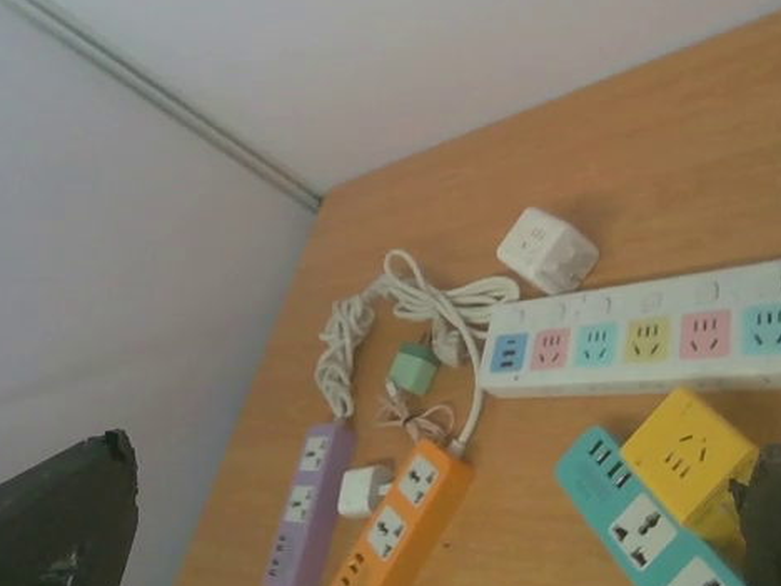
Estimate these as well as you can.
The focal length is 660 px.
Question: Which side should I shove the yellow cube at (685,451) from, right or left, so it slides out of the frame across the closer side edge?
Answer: Left.

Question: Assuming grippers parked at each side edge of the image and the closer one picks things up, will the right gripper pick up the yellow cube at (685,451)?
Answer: Yes.

